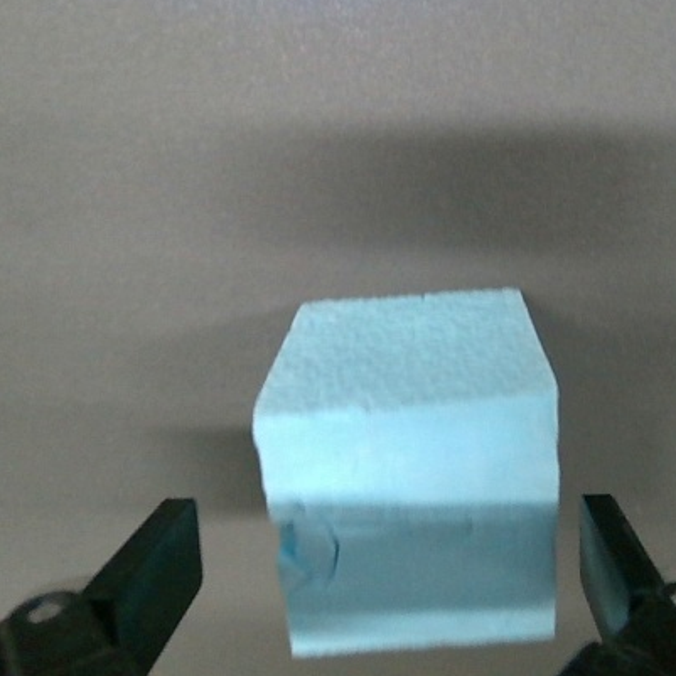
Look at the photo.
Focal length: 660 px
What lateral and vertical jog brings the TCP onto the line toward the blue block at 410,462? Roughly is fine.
Adjust 6 mm to the right and 33 mm up.
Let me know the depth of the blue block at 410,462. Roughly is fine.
That's 124 mm.
